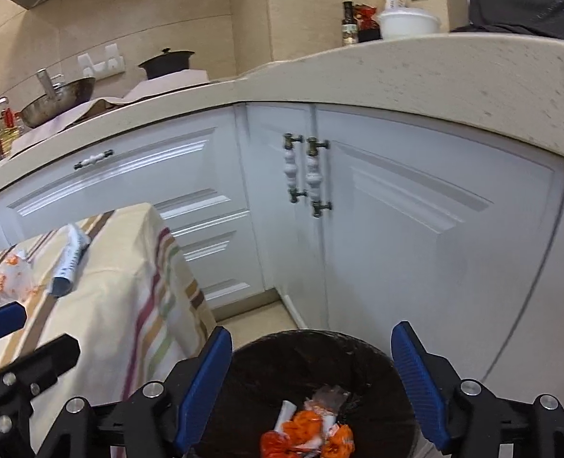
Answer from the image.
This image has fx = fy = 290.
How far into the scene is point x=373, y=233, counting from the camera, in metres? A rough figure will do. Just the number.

0.34

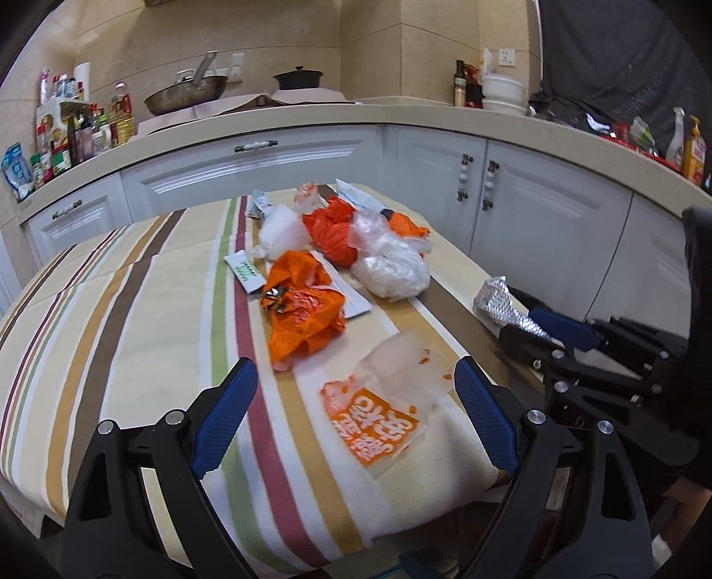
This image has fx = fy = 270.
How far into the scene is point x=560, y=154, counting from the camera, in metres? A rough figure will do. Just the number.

0.34

